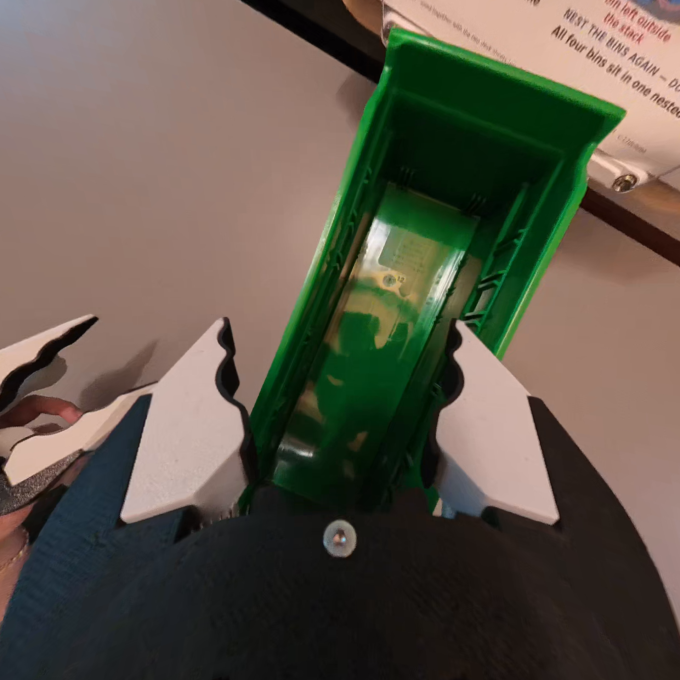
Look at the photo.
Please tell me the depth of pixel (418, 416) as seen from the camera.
About 185 millimeters.
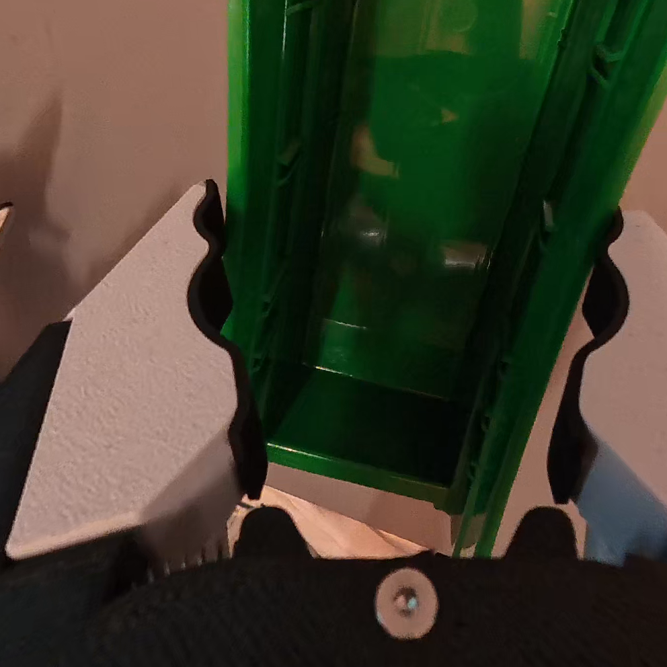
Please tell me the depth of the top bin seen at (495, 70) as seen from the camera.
About 171 millimeters.
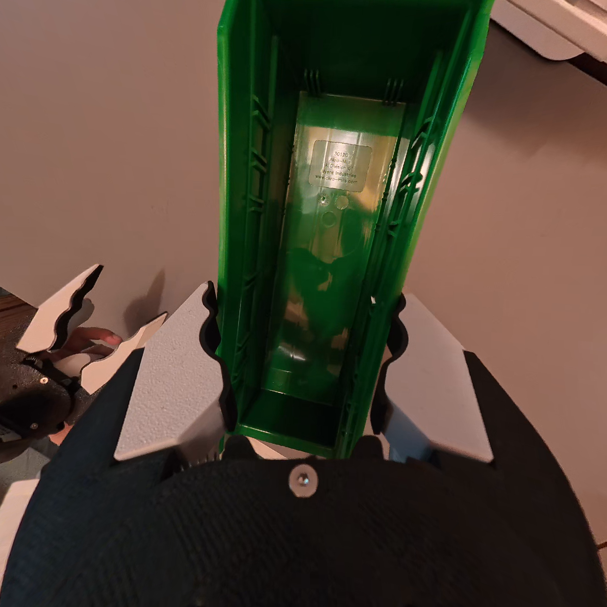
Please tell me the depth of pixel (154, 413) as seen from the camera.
About 66 millimeters.
